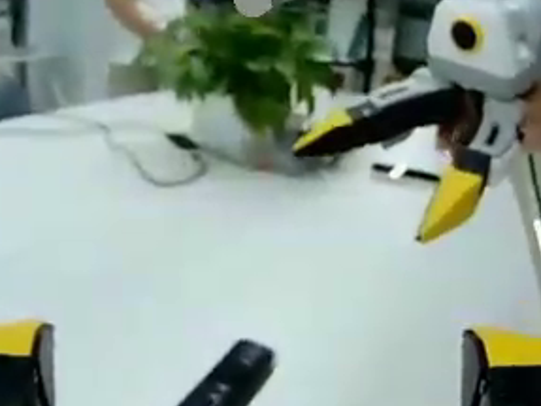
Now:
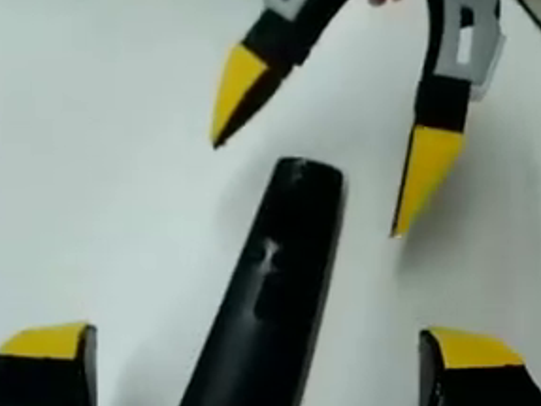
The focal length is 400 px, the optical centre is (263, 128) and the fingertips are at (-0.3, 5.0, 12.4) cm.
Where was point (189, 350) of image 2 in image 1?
out of view
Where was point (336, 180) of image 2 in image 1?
[268, 356]
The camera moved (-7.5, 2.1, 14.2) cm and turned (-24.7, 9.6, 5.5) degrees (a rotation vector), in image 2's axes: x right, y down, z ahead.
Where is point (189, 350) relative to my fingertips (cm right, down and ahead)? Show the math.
Match in image 1: out of view, so can't triangulate
Estimated depth ≈ 14.4 cm
Right of the camera ≈ -3.0 cm
Down from the camera ≈ 9.1 cm
Offset = (right, down, depth) - fingertips = (-3.0, 9.1, 14.4) - (-0.3, 5.0, 12.4) = (-2.7, 4.1, 2.0) cm
Between the fingers? no
